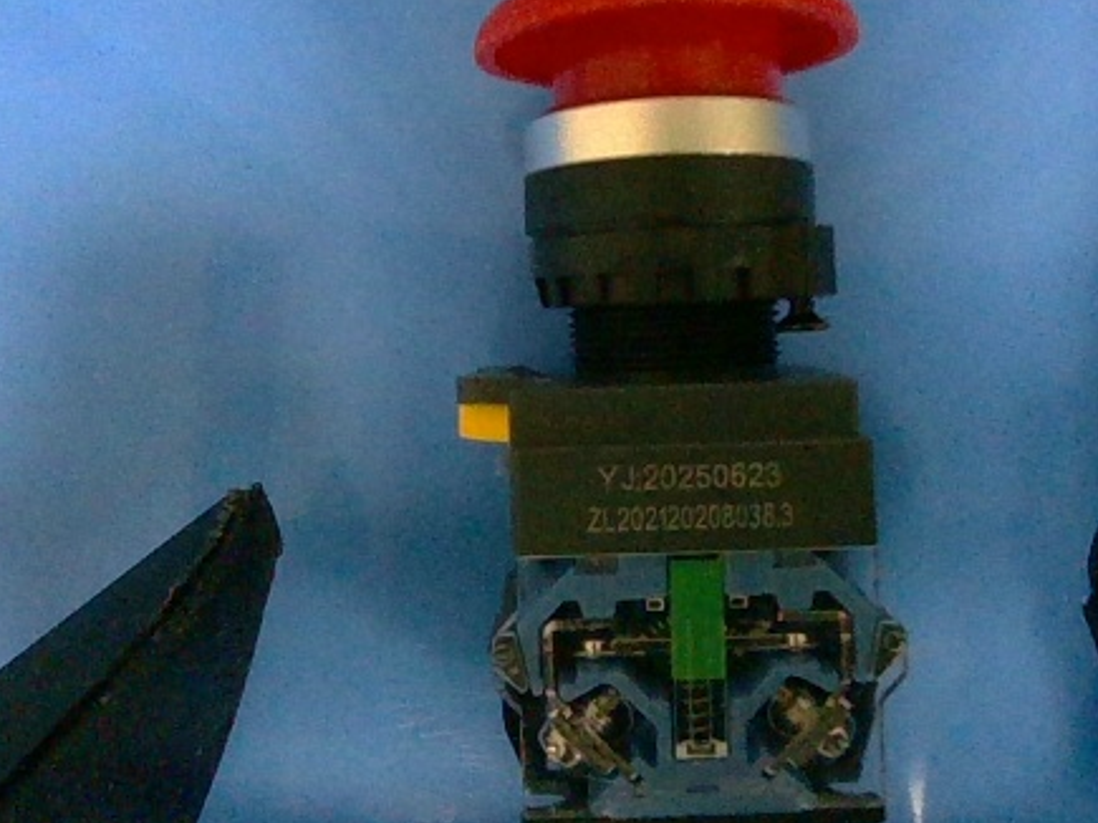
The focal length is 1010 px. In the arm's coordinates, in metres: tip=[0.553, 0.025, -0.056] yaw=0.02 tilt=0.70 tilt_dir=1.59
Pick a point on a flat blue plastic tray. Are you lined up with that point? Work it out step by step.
Flat blue plastic tray: at (124, 21)
Where the gripper would land if it went straight down: (662, 499)
Offset right in the picture ≈ -0.065 m
Offset up in the picture ≈ 0.055 m
Picture right, in the arm's axes = (cos(yaw), sin(yaw)) = (cos(0.02), sin(0.02)) = (1.000, 0.020)
Picture up, in the arm's axes = (-sin(yaw), cos(yaw)) = (-0.020, 1.000)
Move = offset right · picture right + offset up · picture up = -0.065 · (1.000, 0.020) + 0.055 · (-0.020, 1.000) = (-0.066, 0.054) m
Target = tip + move = (0.553, 0.025) + (-0.066, 0.054) = (0.487, 0.079) m
Length of the move = √((-0.066)² + 0.054²) = 0.085 m
Lined up (within 0.02 m)? 0.085 ≥ 0.02, so no
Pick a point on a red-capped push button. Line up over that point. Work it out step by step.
Red-capped push button: at (665, 425)
Where the gripper would land if it went straight down: (662, 499)
Offset right in the picture ≈ -0.002 m
Offset up in the picture ≈ 0.007 m
Picture right, in the arm's axes = (cos(yaw), sin(yaw)) = (cos(0.02), sin(0.02)) = (1.000, 0.020)
Picture up, in the arm's axes = (-sin(yaw), cos(yaw)) = (-0.020, 1.000)
Move = offset right · picture right + offset up · picture up = -0.002 · (1.000, 0.020) + 0.007 · (-0.020, 1.000) = (-0.002, 0.007) m
Target = tip + move = (0.553, 0.025) + (-0.002, 0.007) = (0.551, 0.032) m
Length of the move = √((-0.002)² + 0.007²) = 0.007 m
Lined up already (within 0.02 m)? 0.007 < 0.02, so yes
